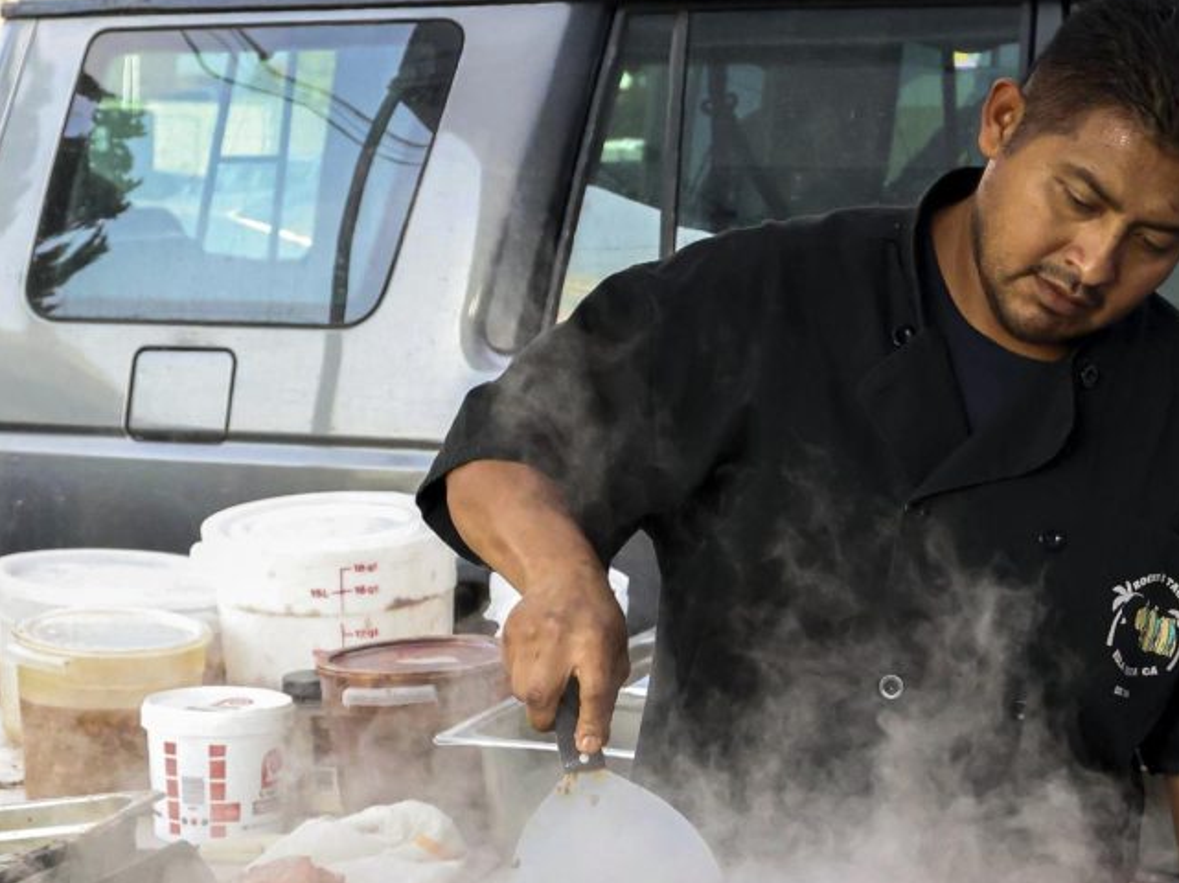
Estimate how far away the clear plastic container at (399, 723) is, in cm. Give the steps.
Edge pixels: (470, 634), (471, 836)
True size ≈ 31.1 cm
Apparent size = √((471 - 470)² + (836 - 634)²) = 202 px
Focal length ≈ 2200 px
Depth = focal length × true size / apparent size = 2200 × 31.1 / 202 = 338.7 cm
